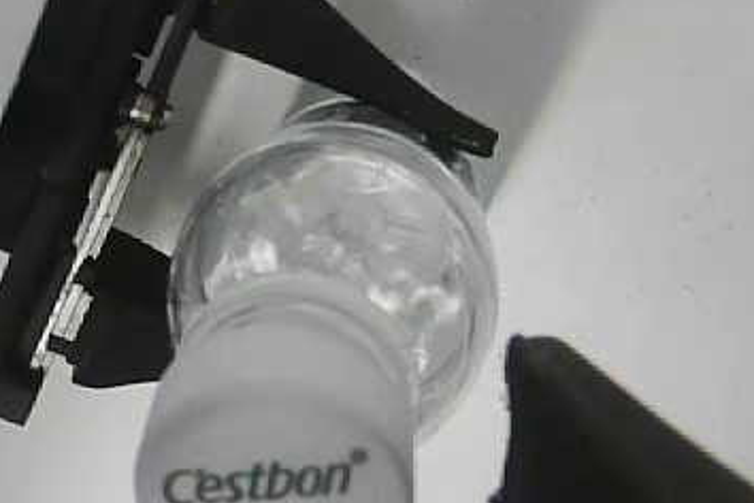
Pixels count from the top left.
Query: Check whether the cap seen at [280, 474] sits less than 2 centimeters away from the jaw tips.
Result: Yes
